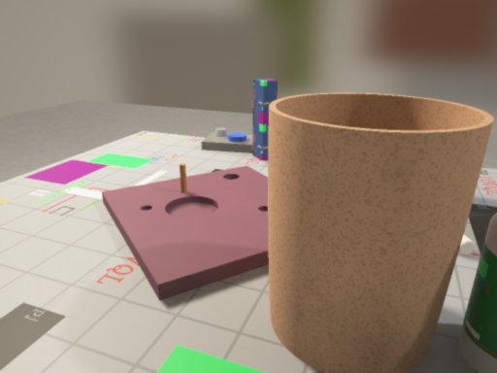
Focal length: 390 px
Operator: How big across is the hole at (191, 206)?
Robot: about 5.3 centimetres
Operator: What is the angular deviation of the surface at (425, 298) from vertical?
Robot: about 2 deg
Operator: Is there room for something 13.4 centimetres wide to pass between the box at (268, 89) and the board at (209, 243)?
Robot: nope
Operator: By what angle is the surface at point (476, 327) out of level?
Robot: about 90 deg
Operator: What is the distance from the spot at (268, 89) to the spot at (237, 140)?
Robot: about 10.8 centimetres
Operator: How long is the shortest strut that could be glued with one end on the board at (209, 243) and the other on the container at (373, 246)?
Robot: about 2.7 centimetres
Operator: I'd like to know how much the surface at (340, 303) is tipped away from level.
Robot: about 88 deg
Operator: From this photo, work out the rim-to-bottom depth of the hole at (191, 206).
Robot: about 0.7 centimetres
